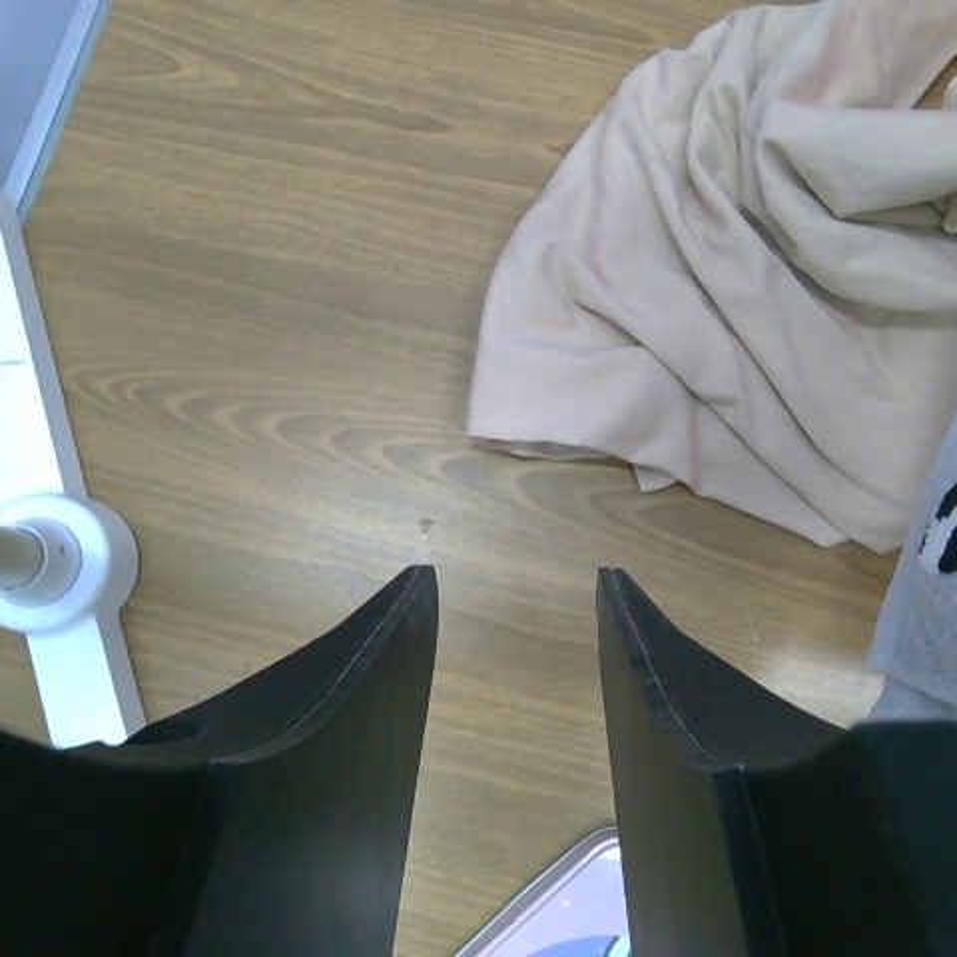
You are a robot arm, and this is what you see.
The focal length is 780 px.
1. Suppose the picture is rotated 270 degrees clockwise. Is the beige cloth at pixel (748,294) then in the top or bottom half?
Top.
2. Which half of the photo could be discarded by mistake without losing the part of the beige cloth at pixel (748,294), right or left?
Left.
